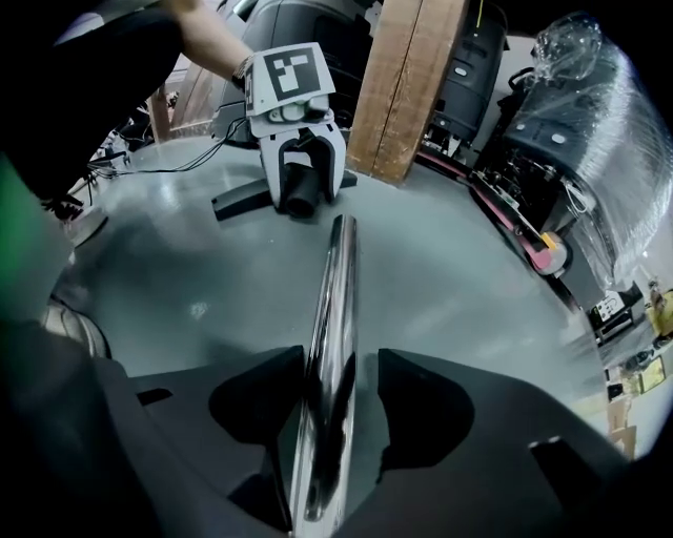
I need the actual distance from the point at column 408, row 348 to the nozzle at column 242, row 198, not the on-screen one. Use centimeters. 25.8 centimetres
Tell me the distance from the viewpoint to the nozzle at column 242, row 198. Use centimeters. 18.2 centimetres
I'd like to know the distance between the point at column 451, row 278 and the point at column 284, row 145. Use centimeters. 27.6 centimetres
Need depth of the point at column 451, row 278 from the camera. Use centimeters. 19.0 centimetres
